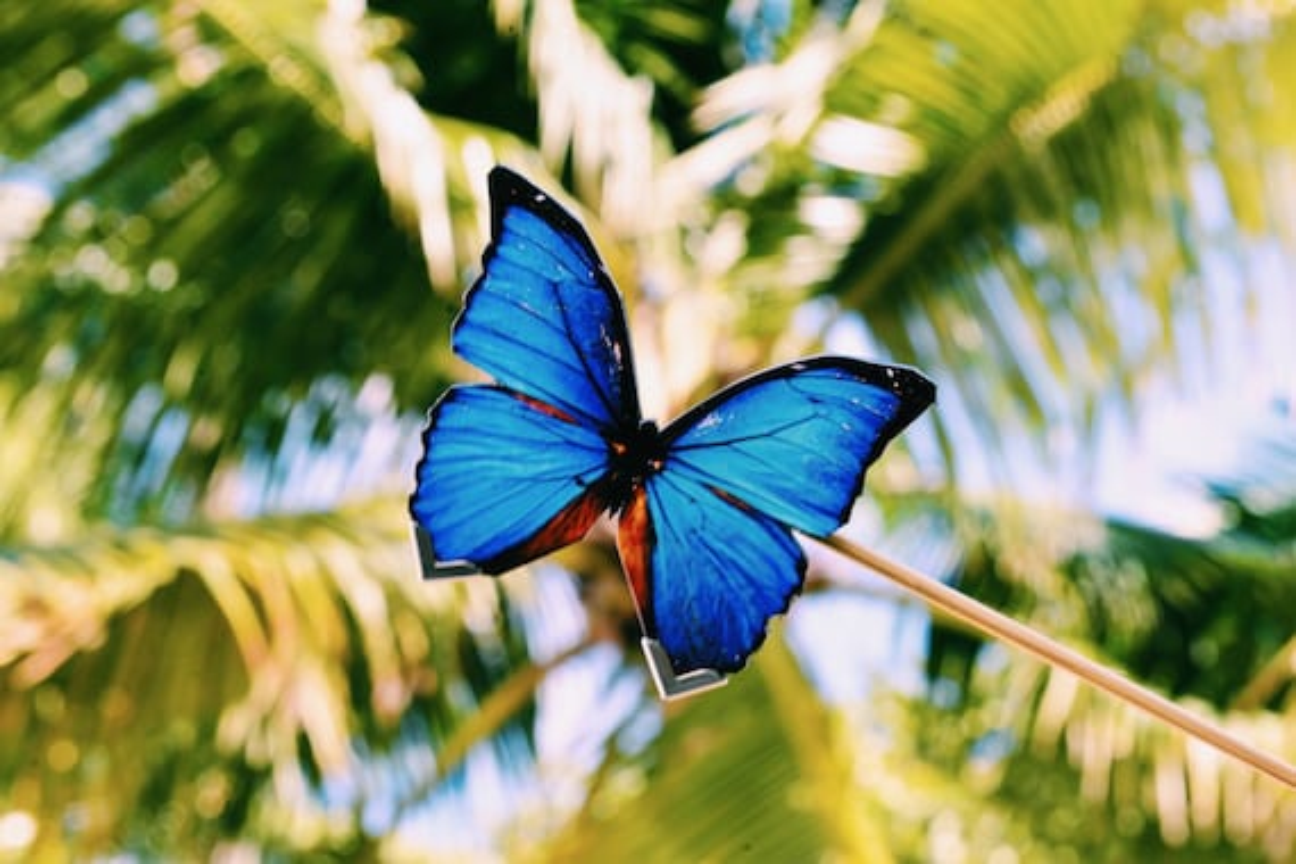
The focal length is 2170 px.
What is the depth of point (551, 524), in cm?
45.5
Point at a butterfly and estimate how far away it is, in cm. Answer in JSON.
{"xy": [628, 462], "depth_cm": 46.7}
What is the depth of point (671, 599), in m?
0.45
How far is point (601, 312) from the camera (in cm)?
48.0
